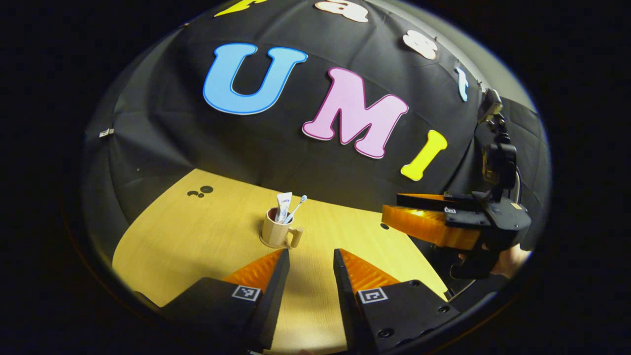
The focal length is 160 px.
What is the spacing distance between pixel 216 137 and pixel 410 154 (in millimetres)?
812

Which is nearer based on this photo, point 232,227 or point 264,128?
point 232,227

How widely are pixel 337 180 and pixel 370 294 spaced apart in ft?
2.011

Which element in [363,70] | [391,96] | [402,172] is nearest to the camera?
[363,70]

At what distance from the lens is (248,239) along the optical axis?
404 mm

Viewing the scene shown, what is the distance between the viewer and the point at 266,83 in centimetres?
40.2

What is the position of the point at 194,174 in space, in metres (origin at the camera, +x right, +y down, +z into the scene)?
(-0.531, -0.034, 0.545)

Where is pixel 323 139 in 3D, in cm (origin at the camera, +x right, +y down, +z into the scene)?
(2.7, -17.0, 54.0)

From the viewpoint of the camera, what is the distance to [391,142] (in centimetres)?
57.3

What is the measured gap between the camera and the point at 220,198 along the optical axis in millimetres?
503

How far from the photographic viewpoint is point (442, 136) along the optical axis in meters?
0.550

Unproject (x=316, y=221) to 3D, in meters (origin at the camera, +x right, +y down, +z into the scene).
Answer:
(0.003, 0.179, 0.611)

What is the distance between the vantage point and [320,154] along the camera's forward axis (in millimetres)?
583

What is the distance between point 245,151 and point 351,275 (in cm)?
58.2

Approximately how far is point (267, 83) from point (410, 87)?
1.772ft

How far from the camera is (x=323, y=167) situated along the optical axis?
2.045 feet

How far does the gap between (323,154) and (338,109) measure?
0.199 meters

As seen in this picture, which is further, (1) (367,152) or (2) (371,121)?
(1) (367,152)

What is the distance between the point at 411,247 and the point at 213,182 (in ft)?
3.153

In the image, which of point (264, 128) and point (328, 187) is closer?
point (264, 128)

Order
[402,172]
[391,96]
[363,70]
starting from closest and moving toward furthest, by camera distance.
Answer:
[363,70], [391,96], [402,172]

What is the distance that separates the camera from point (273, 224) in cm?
37.8

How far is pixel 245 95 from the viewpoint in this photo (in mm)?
414
